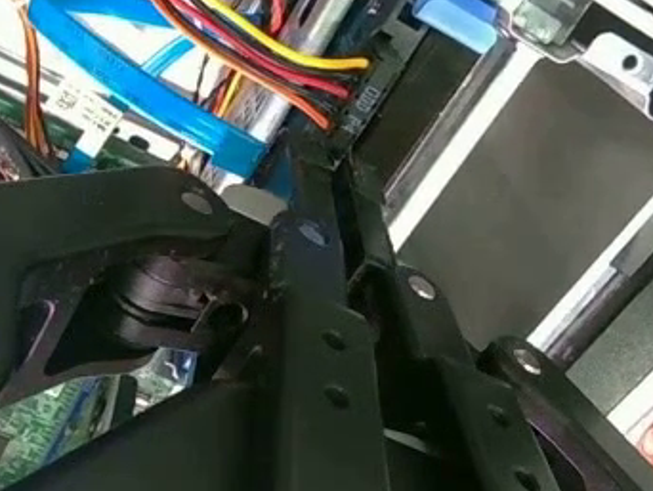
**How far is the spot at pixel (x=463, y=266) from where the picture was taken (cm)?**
It's about 26.6 cm away.

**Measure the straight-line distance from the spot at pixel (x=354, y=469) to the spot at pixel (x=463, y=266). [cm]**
It comes to 19.9 cm.

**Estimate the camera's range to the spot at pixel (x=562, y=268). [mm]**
The spot at pixel (x=562, y=268) sits about 191 mm away.

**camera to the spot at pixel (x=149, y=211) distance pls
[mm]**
It's roughly 102 mm from the lens.

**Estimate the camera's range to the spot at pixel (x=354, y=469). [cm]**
It's about 7.3 cm away.

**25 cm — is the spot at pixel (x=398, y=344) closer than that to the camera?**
yes

